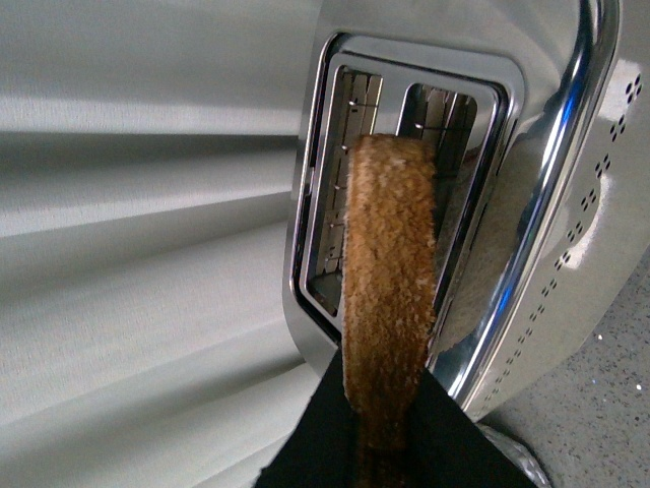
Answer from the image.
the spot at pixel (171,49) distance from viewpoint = 25.8 cm
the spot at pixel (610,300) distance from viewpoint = 26.2 cm
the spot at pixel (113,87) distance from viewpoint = 23.6 cm
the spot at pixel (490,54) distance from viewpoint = 13.5 cm
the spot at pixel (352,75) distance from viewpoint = 19.4 cm
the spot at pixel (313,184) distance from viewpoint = 23.5 cm
